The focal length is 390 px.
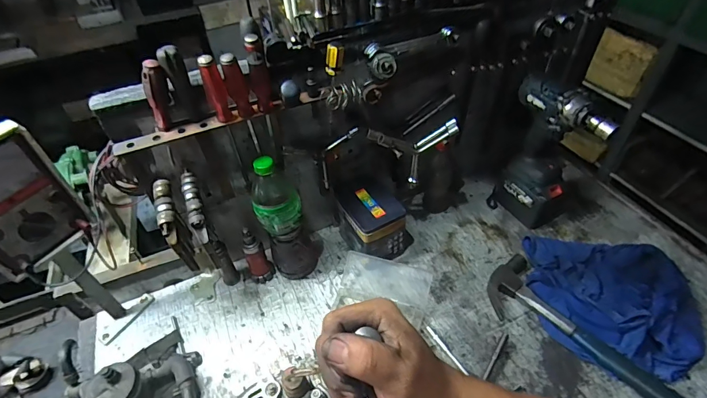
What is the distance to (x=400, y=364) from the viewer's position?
0.272m

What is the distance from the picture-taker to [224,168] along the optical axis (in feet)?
2.073

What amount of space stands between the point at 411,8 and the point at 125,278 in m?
0.698

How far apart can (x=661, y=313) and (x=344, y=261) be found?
552 millimetres

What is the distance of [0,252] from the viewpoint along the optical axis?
48.8 centimetres

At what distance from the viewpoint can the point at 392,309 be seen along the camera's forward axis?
314 millimetres

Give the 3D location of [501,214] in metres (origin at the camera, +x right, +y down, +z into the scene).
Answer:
(0.323, 0.035, 0.842)

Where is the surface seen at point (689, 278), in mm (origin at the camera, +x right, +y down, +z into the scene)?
(638, 151, 732)

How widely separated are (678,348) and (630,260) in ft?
0.496

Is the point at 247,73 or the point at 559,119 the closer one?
the point at 247,73

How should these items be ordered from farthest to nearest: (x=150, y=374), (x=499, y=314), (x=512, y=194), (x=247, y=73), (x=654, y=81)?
(x=654, y=81)
(x=512, y=194)
(x=499, y=314)
(x=150, y=374)
(x=247, y=73)

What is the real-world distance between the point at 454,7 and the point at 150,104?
466mm

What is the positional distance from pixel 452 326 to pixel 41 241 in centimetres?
64.0

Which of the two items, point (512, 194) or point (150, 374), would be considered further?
point (512, 194)

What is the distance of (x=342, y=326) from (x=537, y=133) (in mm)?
579

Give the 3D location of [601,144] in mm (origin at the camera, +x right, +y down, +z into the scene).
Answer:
(1009, -221, 1569)

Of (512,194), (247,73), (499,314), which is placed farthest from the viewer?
(512,194)

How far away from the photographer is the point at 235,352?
670 mm

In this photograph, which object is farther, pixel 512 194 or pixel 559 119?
pixel 512 194

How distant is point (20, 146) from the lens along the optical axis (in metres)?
0.471

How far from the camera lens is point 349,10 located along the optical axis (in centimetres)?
54.9

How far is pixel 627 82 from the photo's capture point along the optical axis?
1377mm

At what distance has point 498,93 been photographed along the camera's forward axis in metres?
0.753
